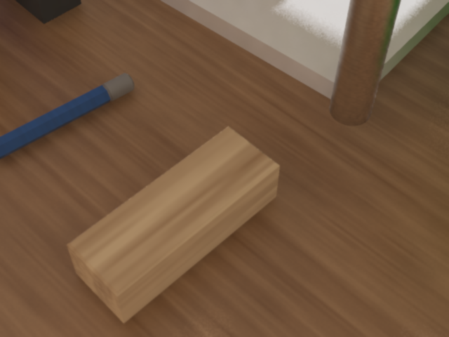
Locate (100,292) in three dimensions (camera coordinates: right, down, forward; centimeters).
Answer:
(-4.3, 4.3, 23.2)

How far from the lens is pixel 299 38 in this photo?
311mm

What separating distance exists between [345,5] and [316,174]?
0.319 feet

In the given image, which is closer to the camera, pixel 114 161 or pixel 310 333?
pixel 310 333

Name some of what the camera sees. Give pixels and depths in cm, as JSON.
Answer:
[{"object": "block", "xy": [174, 222], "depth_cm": 23.4}]

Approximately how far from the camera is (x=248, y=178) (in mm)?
246

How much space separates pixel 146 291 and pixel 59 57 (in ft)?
0.45

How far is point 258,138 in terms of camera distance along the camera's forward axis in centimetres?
28.7

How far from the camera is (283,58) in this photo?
0.31m

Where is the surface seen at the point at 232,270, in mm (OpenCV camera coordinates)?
(3, 37, 248)

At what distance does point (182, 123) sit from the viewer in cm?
29.1

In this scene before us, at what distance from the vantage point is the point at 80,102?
288mm

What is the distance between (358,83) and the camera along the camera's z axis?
0.27 meters

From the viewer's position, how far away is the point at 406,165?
10.97 inches

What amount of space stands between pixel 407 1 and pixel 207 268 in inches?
6.75

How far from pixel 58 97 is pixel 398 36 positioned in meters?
0.16

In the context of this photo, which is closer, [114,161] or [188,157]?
[188,157]
